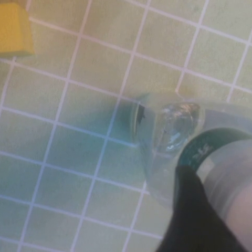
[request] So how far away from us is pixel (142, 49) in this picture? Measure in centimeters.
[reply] 28.7 centimeters
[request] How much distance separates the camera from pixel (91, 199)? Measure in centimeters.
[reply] 30.2 centimeters
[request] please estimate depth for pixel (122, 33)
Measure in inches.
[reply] 11.2 inches
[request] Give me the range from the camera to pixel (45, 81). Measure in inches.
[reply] 11.3 inches
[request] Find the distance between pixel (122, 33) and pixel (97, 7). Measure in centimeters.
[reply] 3.0 centimeters
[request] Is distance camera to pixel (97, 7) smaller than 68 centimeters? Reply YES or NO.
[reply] YES
